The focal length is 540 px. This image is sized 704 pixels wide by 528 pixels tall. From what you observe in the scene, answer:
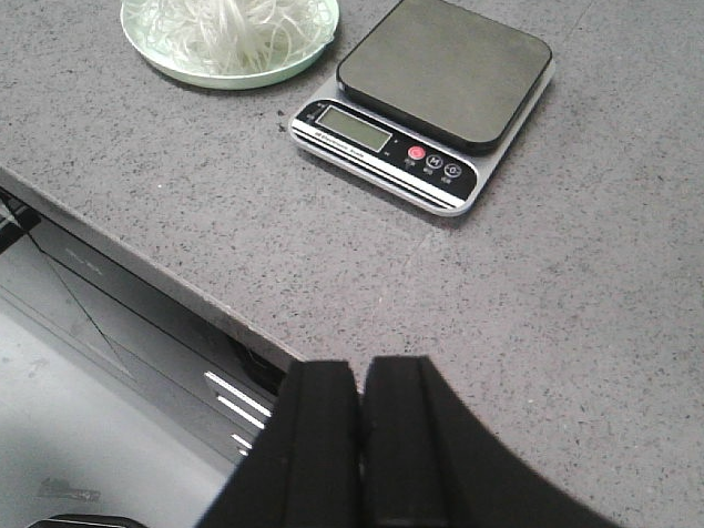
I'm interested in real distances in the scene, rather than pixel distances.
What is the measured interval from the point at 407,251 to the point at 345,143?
3.60 inches

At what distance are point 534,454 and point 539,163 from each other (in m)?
0.223

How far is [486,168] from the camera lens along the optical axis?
0.390 meters

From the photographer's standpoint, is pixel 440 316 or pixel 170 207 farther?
pixel 170 207

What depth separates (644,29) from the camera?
1.755 ft

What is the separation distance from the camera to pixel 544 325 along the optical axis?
0.350 meters

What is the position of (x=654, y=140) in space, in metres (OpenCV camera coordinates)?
(0.248, -0.101, 0.450)

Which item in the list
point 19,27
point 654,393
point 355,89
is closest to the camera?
point 654,393

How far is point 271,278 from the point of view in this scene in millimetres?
353

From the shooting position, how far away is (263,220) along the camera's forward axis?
377mm

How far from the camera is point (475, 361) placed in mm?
334

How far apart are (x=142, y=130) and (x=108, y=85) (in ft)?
0.196

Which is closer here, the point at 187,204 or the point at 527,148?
the point at 187,204

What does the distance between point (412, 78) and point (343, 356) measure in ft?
0.727

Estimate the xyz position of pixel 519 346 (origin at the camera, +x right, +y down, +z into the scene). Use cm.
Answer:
(10.3, 5.1, 34.1)

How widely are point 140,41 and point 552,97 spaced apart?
347 mm

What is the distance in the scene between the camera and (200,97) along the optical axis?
1.434ft

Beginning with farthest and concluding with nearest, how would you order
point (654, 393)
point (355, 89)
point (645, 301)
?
point (355, 89) → point (645, 301) → point (654, 393)

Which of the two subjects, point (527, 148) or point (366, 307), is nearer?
point (366, 307)

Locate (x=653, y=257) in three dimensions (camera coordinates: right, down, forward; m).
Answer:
(0.210, -0.004, 0.386)

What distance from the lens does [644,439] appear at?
12.45 inches

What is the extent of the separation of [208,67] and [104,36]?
11.6 centimetres

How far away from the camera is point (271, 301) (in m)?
0.344
